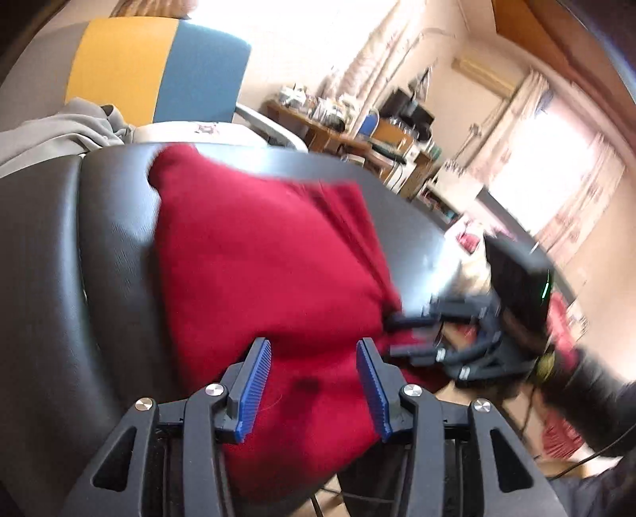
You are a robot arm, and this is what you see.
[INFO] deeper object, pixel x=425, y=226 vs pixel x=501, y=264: Pixel x=425, y=226.
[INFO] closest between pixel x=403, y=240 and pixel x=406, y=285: Pixel x=406, y=285.
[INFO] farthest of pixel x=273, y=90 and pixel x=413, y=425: Pixel x=273, y=90.
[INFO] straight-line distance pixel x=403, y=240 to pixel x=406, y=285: 17.4 cm.
